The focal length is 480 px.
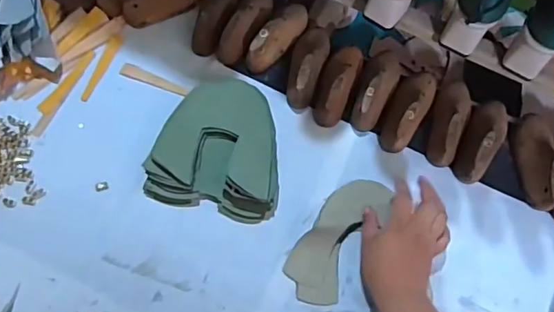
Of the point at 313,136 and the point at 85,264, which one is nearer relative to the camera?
the point at 85,264

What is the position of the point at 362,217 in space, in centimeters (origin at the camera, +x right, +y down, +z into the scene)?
(11.0, 7.9, 61.8)

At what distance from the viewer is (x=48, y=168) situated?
666 mm

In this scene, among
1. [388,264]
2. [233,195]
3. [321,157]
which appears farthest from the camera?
[321,157]

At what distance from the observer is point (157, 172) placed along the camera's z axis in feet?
2.081

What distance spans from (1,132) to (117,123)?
160mm

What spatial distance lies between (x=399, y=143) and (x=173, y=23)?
39.8 centimetres

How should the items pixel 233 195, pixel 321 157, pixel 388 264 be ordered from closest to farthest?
pixel 388 264 → pixel 233 195 → pixel 321 157

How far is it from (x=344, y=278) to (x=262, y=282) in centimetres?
10.7

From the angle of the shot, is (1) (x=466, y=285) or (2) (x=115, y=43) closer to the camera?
(1) (x=466, y=285)

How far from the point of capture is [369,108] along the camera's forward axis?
26.22 inches

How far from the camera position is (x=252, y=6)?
2.396 ft

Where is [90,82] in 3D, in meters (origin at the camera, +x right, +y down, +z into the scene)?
(-0.277, -0.109, 0.718)

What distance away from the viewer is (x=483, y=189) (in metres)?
0.672

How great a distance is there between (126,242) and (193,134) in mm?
167

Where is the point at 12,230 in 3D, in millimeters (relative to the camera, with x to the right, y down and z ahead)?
(-347, 97, 636)

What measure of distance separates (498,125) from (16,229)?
2.185 ft

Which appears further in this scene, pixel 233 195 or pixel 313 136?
pixel 313 136

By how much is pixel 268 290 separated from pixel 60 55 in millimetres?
462

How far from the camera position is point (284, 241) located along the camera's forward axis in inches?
25.03

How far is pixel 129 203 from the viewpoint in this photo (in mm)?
650

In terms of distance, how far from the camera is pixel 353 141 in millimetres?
695

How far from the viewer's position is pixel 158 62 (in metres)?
0.735
